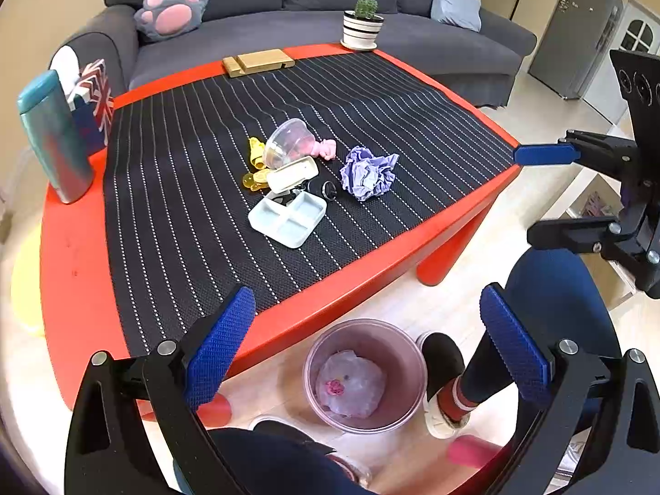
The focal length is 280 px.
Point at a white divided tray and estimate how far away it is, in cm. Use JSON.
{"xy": [288, 219], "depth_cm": 24.3}
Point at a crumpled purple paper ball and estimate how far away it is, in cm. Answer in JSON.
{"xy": [369, 173], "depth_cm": 27.2}
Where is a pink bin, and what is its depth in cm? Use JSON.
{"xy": [364, 377], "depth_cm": 54.8}
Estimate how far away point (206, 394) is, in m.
0.06
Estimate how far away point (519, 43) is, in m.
1.40
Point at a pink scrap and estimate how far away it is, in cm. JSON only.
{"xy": [324, 148], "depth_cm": 31.3}
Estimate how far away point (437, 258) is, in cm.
68.5
